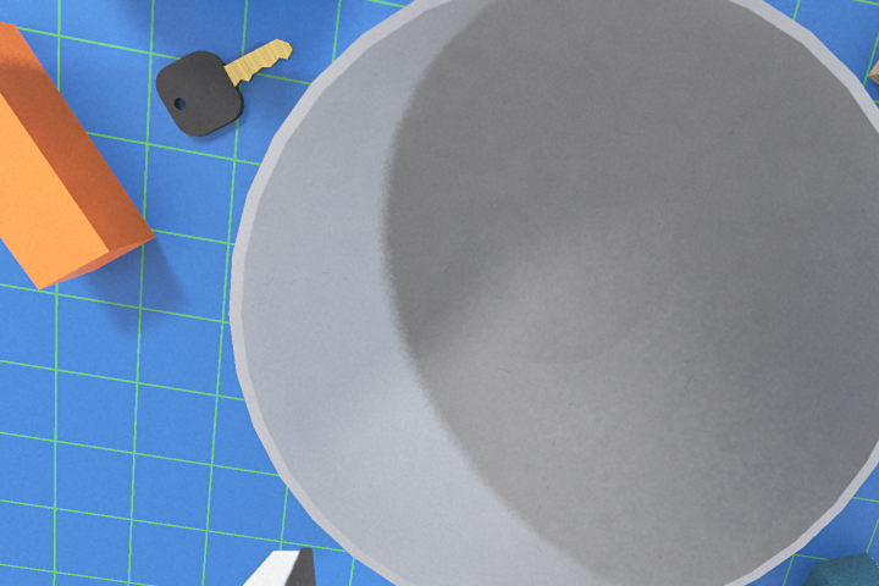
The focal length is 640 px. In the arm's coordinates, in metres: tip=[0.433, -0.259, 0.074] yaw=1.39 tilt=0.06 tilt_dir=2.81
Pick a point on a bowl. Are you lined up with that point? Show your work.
Bowl: at (580, 293)
Going straight down, the gripper lands at: (550, 329)
Error right in the image ≈ 0.012 m
Error up in the image ≈ 0.014 m
Image right, in the arm's axes = (cos(yaw), sin(yaw)) = (cos(1.39), sin(1.39)) = (0.180, 0.984)
Image up, in the arm's axes = (-sin(yaw), cos(yaw)) = (-0.984, 0.180)
Move = error right × image right + error up × image up = 0.012 × (0.180, 0.984) + 0.014 × (-0.984, 0.180) = (-0.012, 0.014) m
Goal = tip + move = (0.433, -0.259) + (-0.012, 0.014) = (0.421, -0.245) m
Distance to move = √((-0.012)² + 0.014²) = 0.018 m
Lined up (within 0.02 m)? 0.018 < 0.02, so yes
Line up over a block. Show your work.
Block: at (55, 178)
Going straight down, the gripper lands at: (550, 329)
Error right in the image ≈ -0.158 m
Error up in the image ≈ 0.057 m
Image right, in the arm's axes = (cos(yaw), sin(yaw)) = (cos(1.39), sin(1.39)) = (0.180, 0.984)
Image up, in the arm's axes = (-sin(yaw), cos(yaw)) = (-0.984, 0.180)
Move = error right × image right + error up × image up = -0.158 × (0.180, 0.984) + 0.057 × (-0.984, 0.180) = (-0.085, -0.145) m
Goal = tip + move = (0.433, -0.259) + (-0.085, -0.145) = (0.348, -0.404) m
Distance to move = √((-0.085)² + (-0.145)²) = 0.168 m
Lined up before moving (within 0.02 m)? 0.168 ≥ 0.02, so no
